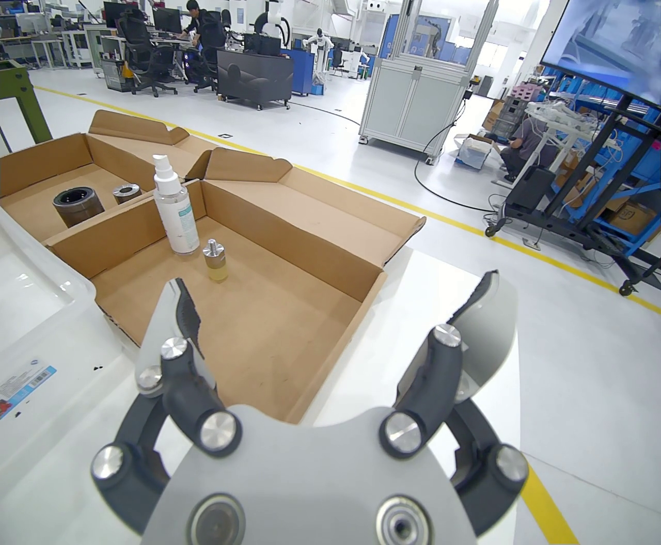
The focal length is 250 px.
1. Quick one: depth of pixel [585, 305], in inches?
52.5in.
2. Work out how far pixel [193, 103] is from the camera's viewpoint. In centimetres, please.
324.8cm, roughly.
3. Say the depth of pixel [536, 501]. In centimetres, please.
Looks like 62.9cm.
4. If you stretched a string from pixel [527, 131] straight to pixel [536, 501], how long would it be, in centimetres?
About 298.9cm apart.
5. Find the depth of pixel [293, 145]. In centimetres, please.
The camera is 248.7cm from pixel [293, 145].
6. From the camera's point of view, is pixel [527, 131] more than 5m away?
no
